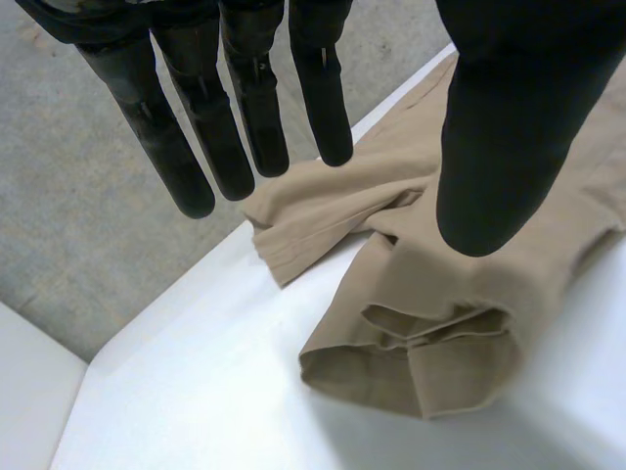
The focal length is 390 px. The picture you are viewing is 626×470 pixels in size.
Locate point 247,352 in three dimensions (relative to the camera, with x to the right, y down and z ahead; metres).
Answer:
(-0.058, 0.101, 0.340)

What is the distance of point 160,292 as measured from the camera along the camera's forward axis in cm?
67.4

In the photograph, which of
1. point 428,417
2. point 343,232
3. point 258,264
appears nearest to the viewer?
point 428,417

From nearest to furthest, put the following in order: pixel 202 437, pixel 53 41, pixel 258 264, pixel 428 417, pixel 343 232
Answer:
pixel 428 417 → pixel 202 437 → pixel 343 232 → pixel 258 264 → pixel 53 41

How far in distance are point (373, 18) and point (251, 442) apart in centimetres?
71.6

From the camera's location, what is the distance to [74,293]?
0.631 meters

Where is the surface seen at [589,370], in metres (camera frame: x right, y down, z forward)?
(0.119, 0.057, 0.164)

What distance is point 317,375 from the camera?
0.826ft

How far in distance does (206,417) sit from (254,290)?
0.153 meters

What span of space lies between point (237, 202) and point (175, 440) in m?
0.445

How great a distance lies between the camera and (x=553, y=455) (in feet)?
0.489

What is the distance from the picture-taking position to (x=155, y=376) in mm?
422

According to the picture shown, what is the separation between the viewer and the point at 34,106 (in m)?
0.558

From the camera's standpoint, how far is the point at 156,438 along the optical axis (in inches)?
12.87

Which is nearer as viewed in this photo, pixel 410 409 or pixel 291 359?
pixel 410 409

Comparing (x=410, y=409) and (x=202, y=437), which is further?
(x=202, y=437)

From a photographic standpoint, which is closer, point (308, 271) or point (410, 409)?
point (410, 409)

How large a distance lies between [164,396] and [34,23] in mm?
546

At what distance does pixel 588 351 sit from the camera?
6.69 inches

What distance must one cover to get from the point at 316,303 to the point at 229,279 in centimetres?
21.0

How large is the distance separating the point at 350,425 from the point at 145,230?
54.2 cm

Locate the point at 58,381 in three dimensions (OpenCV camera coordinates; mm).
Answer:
(-374, 209, 556)

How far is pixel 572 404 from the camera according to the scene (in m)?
0.158
